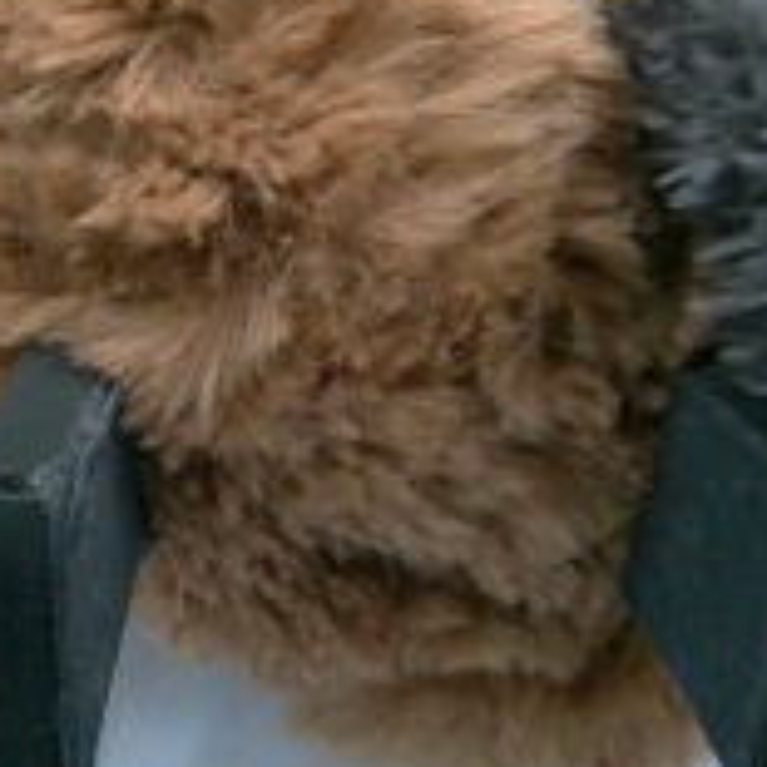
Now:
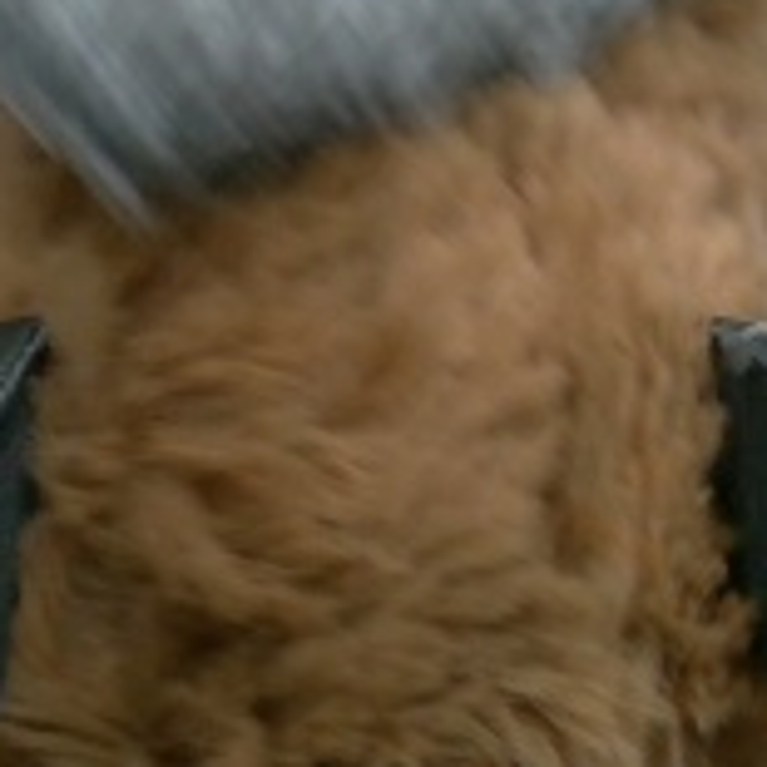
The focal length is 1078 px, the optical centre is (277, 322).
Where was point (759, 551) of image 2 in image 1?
on the gripper
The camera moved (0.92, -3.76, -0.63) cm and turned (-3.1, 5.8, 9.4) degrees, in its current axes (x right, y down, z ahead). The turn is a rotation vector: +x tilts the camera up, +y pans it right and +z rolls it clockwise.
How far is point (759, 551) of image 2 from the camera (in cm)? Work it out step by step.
Match in image 1: it moves with the camera, so can't triangulate
Depth ≈ 8.7 cm
